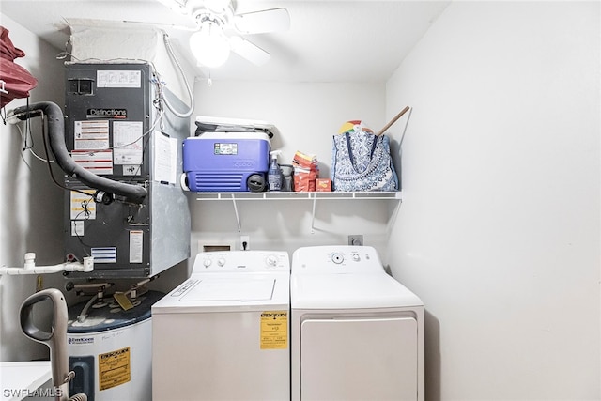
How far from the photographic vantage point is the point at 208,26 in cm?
117

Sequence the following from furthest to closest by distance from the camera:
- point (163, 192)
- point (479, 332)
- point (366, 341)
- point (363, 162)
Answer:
point (363, 162) → point (163, 192) → point (366, 341) → point (479, 332)

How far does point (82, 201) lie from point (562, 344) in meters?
2.19

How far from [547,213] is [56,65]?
106 inches

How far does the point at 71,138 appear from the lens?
135 cm

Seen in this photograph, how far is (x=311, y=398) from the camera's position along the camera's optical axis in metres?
1.23

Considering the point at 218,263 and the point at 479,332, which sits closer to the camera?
the point at 479,332

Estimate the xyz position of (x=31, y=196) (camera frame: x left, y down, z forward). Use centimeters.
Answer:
(161, -2, 143)

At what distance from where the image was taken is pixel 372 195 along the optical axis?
197 centimetres

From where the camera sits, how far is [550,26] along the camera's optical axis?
2.50ft

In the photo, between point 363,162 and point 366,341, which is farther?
point 363,162

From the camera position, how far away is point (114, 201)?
131 cm

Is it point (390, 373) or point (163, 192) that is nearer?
point (390, 373)

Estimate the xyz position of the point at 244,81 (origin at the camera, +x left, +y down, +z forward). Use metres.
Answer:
(0.48, -1.02, 2.03)

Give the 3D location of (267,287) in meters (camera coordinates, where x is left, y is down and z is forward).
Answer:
(0.21, 0.55, 1.50)

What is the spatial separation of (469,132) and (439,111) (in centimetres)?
27

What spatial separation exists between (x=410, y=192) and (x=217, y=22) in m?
1.53

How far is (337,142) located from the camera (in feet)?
5.90

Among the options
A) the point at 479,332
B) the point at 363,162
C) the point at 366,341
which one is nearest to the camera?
the point at 479,332

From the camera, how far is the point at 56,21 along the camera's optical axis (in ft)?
4.44

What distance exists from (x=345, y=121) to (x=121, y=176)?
1.67 meters

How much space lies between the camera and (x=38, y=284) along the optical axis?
1.43 m

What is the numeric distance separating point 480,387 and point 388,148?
1425 millimetres
